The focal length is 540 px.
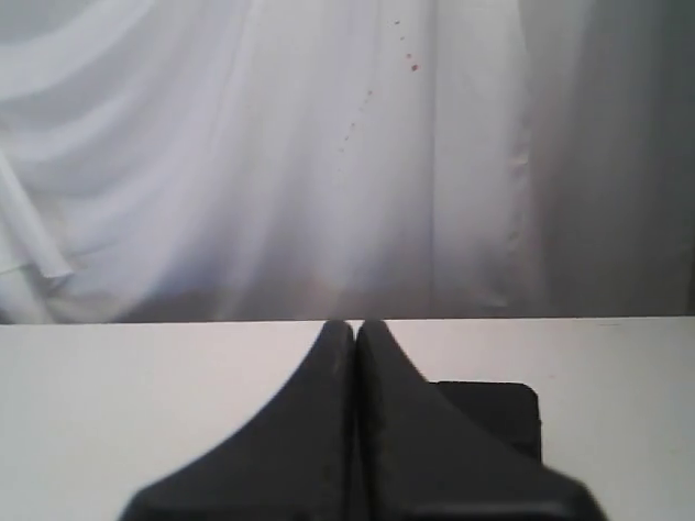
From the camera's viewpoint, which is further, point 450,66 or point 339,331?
point 450,66

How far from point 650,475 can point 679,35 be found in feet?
1.70

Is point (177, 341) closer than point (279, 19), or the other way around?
point (279, 19)

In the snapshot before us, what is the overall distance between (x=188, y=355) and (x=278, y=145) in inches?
13.54

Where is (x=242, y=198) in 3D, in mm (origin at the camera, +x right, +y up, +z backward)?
(-172, 102, -884)

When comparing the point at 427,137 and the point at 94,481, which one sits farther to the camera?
the point at 427,137

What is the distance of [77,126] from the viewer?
2.777 ft

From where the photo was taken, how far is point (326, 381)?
0.290 ft

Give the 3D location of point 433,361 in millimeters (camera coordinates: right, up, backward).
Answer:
(112, -130, -708)

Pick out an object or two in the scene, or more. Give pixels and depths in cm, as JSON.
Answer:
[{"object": "case", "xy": [497, 411], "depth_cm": 54.2}]

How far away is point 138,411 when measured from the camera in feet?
2.39

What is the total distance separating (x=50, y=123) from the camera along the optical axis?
2.775 feet

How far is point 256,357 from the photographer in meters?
0.78

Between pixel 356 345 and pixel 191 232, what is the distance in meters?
0.87

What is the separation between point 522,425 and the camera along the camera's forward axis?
0.52m

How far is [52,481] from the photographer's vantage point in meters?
0.65

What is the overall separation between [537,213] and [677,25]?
0.29 m

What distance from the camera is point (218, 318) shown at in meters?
1.02
